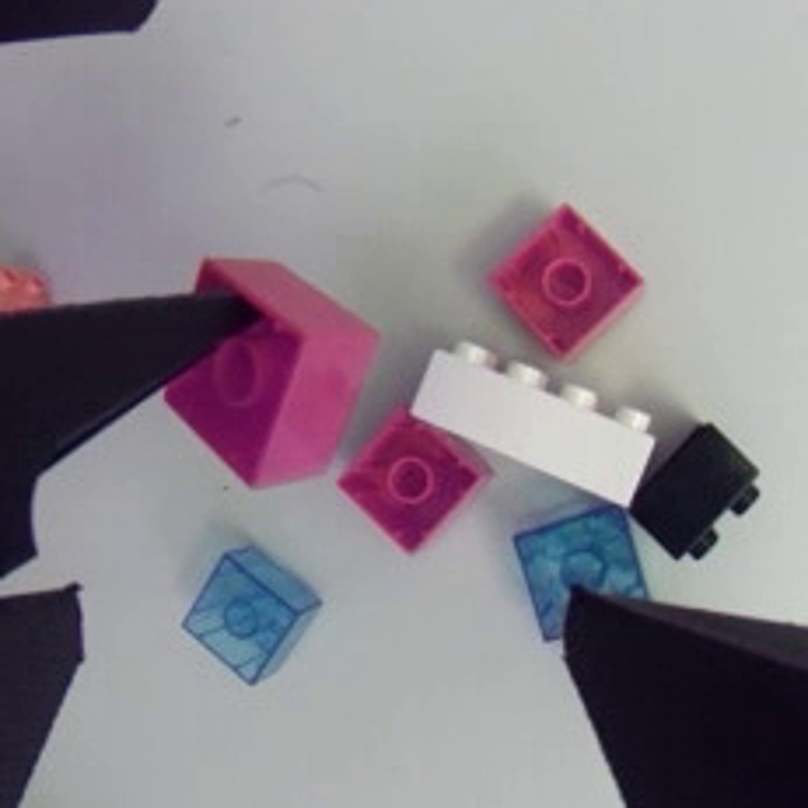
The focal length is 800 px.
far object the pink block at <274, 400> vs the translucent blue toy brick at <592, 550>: the translucent blue toy brick
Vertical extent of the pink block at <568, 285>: 23 mm
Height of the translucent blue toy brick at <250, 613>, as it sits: 23 mm
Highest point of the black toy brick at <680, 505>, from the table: 31 mm
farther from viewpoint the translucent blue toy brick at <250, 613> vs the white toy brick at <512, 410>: the translucent blue toy brick
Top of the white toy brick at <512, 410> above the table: 30 mm
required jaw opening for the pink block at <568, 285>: 32 mm
